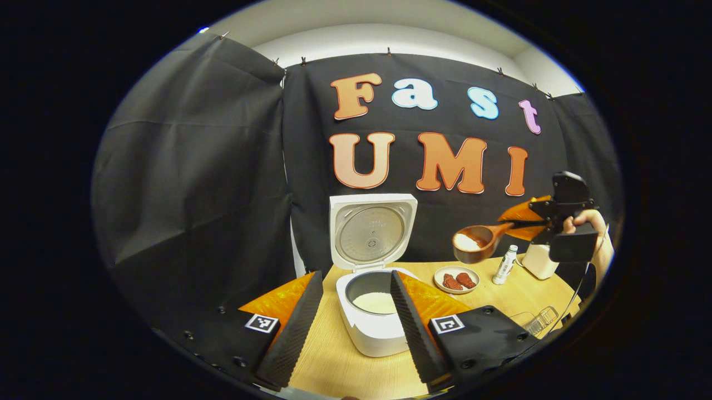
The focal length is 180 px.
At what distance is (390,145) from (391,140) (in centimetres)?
3.1

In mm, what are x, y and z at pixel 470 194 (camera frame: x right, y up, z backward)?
(547, 44, -738)

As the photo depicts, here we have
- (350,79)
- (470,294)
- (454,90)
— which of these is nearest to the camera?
(470,294)

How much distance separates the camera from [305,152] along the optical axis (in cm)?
87.5

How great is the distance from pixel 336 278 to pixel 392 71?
1179 mm

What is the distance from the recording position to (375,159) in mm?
812

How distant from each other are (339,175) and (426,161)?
433mm

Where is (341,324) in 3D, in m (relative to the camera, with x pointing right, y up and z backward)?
(-0.047, -0.401, -0.399)

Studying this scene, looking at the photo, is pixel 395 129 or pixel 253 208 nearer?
pixel 253 208

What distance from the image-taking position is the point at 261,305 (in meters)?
0.083

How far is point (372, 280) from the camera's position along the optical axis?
1.643ft

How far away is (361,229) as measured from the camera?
0.437m

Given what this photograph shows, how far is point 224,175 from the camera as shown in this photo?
512 millimetres

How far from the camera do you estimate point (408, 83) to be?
685 mm

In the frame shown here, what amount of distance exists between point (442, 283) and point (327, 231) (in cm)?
67.2

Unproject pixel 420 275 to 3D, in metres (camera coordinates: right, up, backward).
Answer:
(0.271, -0.360, -0.676)

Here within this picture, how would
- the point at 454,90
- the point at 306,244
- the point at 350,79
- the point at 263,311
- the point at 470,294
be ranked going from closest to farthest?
the point at 263,311 → the point at 470,294 → the point at 454,90 → the point at 350,79 → the point at 306,244

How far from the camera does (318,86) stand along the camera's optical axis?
77.3 cm

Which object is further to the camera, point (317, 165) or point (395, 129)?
point (317, 165)

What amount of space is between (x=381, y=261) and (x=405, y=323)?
432mm

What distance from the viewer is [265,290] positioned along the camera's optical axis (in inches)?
27.41

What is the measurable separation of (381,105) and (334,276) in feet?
3.026

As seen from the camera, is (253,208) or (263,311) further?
(253,208)
